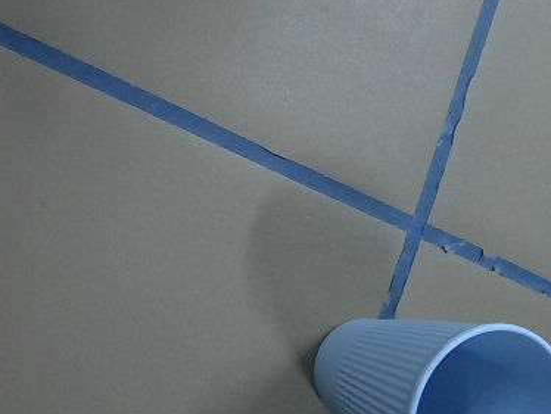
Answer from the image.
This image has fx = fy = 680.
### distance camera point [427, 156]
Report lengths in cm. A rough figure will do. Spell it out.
Forty centimetres.

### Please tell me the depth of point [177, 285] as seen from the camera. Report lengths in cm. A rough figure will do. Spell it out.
Thirty-four centimetres.

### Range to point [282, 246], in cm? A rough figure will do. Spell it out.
Thirty-seven centimetres.

